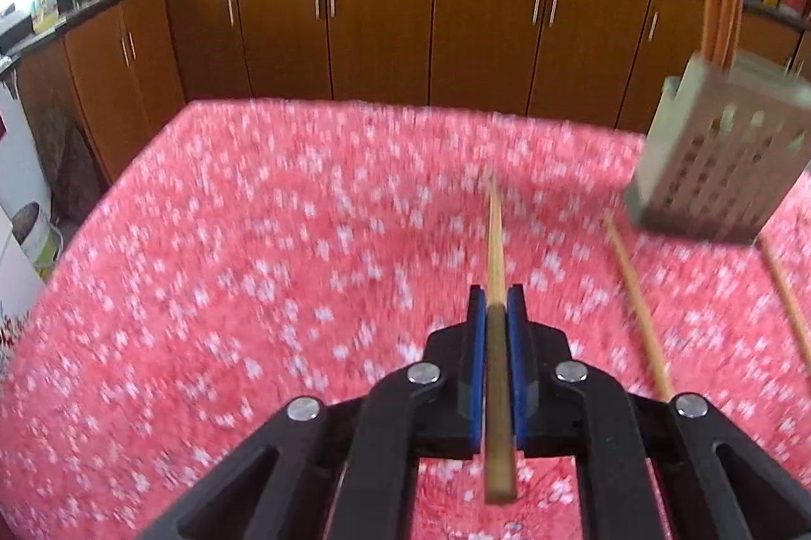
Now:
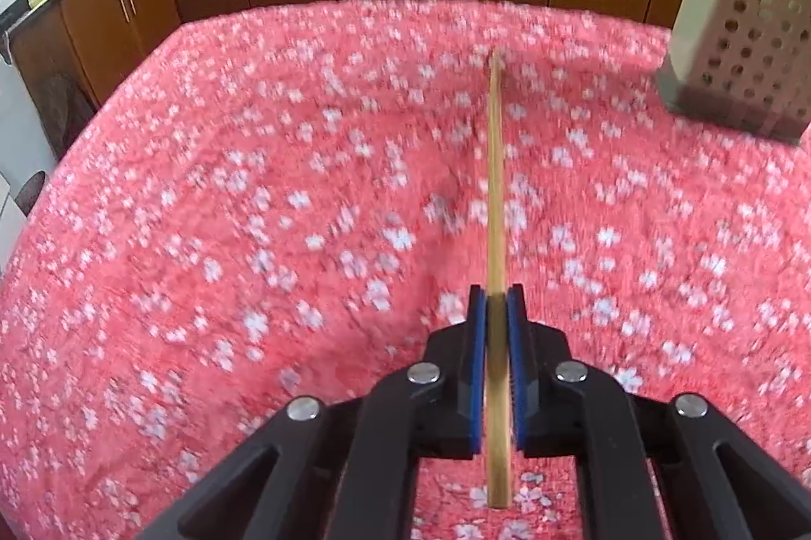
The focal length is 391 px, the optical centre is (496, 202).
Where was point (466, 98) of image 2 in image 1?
[459, 223]
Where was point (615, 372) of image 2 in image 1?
hidden
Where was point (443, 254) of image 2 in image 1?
hidden
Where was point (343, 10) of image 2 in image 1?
[346, 115]
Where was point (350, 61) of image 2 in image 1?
[356, 177]
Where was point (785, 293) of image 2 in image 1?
[723, 386]
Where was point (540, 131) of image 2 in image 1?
[521, 257]
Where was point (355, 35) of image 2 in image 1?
[359, 147]
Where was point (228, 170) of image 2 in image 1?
[256, 279]
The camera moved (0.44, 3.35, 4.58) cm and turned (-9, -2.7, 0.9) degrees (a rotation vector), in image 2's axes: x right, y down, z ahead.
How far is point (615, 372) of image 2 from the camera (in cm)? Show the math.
Match in image 1: hidden, so can't triangulate
Depth ≈ 12.8 cm
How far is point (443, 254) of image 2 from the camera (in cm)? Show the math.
Match in image 1: hidden, so can't triangulate
Depth ≈ 15.4 cm
